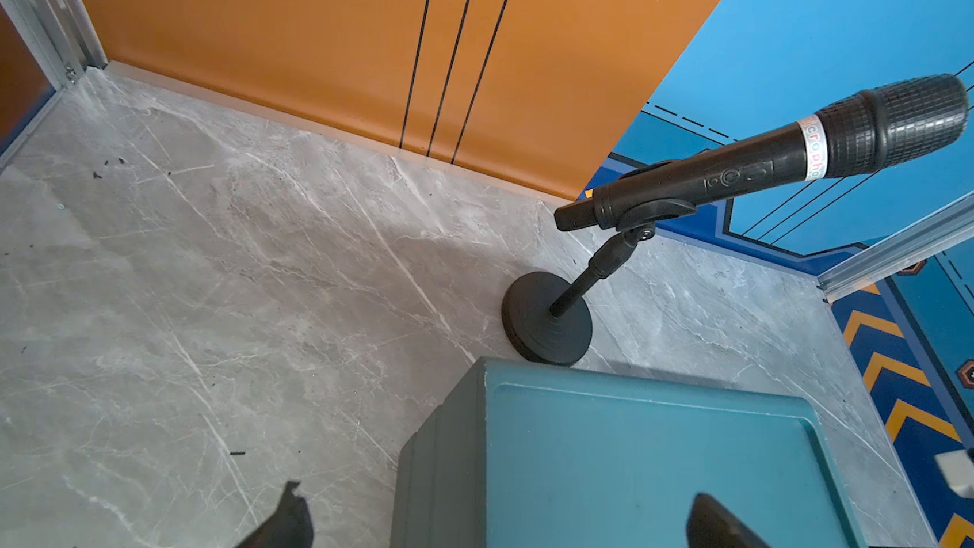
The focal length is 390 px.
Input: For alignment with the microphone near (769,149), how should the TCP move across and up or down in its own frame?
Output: right: 16.7 centimetres, up: 5.7 centimetres
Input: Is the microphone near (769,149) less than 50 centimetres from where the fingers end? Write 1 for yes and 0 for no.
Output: 1
